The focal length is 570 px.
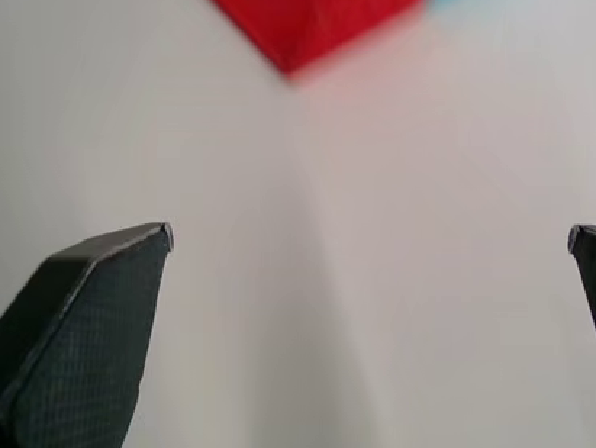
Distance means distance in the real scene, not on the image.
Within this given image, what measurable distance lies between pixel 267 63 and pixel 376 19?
5.0cm

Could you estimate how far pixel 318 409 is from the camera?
157mm

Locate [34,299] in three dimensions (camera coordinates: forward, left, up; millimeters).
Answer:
(67, 30, -9)

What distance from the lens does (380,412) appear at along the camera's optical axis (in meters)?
0.162

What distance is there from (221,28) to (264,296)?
111mm

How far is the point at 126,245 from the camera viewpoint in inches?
3.29

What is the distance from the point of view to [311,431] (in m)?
0.154

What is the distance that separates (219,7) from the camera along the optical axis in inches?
8.86

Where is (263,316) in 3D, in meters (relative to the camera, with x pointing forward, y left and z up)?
(0.165, 0.010, -0.026)

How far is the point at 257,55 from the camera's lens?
21.8 cm

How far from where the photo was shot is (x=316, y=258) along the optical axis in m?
0.181

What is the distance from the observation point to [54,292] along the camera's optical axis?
6.8cm

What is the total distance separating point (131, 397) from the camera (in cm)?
8.5

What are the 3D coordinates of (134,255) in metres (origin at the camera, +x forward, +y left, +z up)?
(0.086, 0.024, -0.005)
